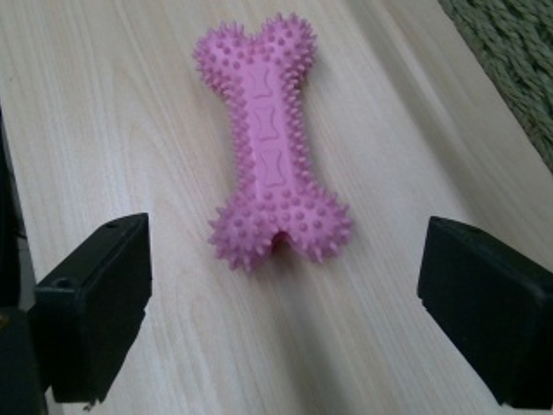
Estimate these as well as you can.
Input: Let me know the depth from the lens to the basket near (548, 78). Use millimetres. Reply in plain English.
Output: In camera coordinates, the basket near (548, 78) has a depth of 163 millimetres.
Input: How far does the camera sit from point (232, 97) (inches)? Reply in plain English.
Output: The depth of point (232, 97) is 6.6 inches.
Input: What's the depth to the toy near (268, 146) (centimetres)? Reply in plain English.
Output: The z-distance from the camera to the toy near (268, 146) is 15.8 centimetres.
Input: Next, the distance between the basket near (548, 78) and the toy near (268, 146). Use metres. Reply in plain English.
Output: A string stretched from the basket near (548, 78) to the toy near (268, 146) would measure 0.119 metres.
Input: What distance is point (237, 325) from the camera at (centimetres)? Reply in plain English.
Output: The range from the camera to point (237, 325) is 16.5 centimetres.
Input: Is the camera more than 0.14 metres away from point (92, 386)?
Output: no
